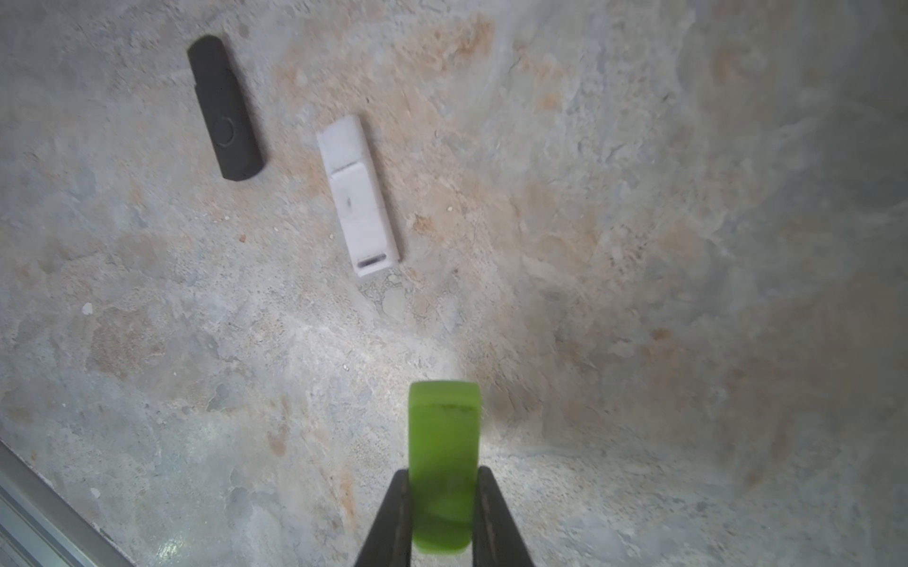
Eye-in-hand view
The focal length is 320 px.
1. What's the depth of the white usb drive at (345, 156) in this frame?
0.123 metres from the camera.
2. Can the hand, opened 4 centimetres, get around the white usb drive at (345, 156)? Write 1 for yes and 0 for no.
1
